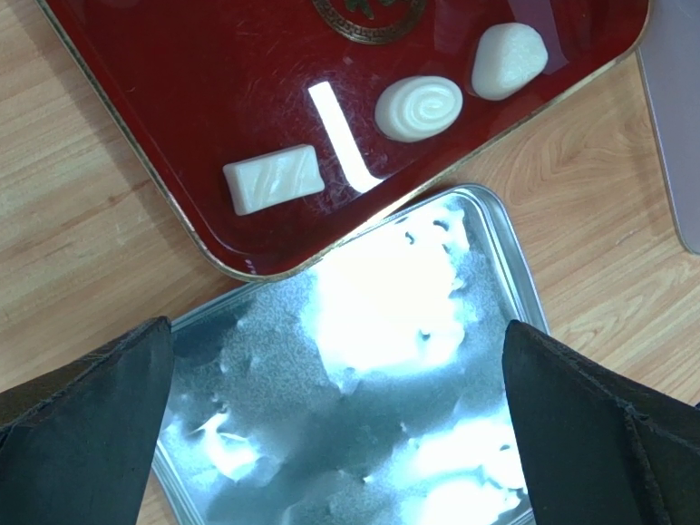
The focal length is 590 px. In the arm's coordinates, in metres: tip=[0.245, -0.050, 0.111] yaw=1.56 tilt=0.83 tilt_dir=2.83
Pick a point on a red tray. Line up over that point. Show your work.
Red tray: at (193, 18)
Where the gripper would land: (264, 285)
Error right in the image ≈ -0.027 m
Error up in the image ≈ 0.104 m
Image right, in the arm's axes = (cos(yaw), sin(yaw)) = (cos(1.56), sin(1.56)) = (0.011, 1.000)
Image up, in the arm's axes = (-sin(yaw), cos(yaw)) = (-1.000, 0.011)
Move = error right * image right + error up * image up = -0.027 * (0.011, 1.000) + 0.104 * (-1.000, 0.011) = (-0.104, -0.026) m
Target = tip + move = (0.245, -0.050) + (-0.104, -0.026) = (0.141, -0.076) m
Distance to move = sqrt((-0.104)^2 + (-0.026)^2) = 0.107 m
Lined up to begin with (within 0.02 m)? 0.107 >= 0.02, so no
